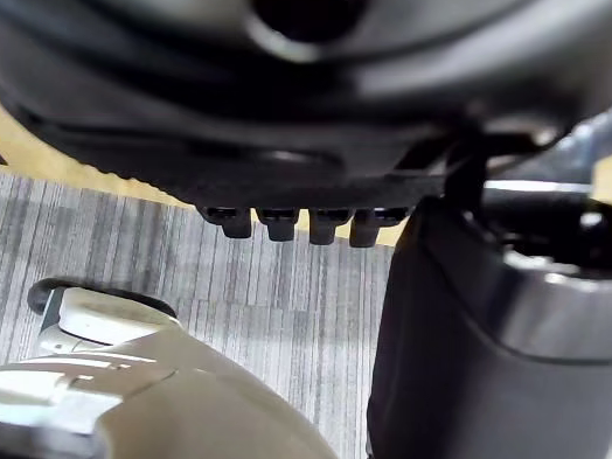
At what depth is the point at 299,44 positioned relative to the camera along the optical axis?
4.4 cm

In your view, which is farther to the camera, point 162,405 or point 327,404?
point 327,404

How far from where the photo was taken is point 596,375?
43 millimetres

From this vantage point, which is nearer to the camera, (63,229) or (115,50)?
(115,50)

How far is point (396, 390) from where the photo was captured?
0.06 metres

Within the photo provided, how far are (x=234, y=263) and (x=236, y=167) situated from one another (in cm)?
61.5

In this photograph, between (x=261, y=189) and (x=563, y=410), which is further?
(x=261, y=189)

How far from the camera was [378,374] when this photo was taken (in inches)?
2.70

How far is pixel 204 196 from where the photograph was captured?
85 millimetres

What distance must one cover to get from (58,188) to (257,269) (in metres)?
0.36

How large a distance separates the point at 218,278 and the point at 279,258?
0.12 meters

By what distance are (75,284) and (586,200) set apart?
0.68 m

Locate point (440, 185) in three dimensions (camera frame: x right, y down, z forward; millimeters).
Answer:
(24, -8, 64)

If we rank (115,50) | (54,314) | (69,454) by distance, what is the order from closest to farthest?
(115,50) → (69,454) → (54,314)

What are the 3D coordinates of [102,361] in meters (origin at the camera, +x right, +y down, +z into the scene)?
(-0.065, 0.042, 0.108)

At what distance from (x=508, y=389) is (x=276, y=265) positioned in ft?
2.12

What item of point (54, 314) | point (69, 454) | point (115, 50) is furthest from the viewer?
point (54, 314)

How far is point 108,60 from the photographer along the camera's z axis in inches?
1.76

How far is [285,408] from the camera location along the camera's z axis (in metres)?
0.10

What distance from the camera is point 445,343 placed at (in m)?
0.05

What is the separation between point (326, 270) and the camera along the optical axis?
2.359 feet

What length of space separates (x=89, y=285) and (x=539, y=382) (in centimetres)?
67.2

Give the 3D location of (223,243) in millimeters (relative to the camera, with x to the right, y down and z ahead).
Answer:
(-156, 28, 656)
